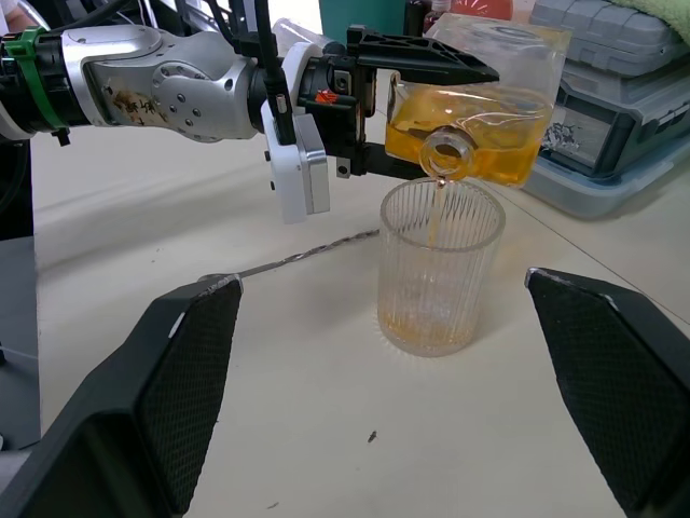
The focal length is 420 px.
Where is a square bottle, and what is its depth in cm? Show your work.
Location: (475, 135)
Opposite edges: (391, 87), (552, 111)
Size in pixels = √((552 - 391)² + (111 - 87)²) = 163 px
Actual size ≈ 8.8 cm
Depth = focal length × actual size / size in pixels = 420 × 8.8 / 163 = 22.7 cm
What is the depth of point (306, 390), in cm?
25.4
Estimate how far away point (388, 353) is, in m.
0.27
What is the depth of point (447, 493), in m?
0.21
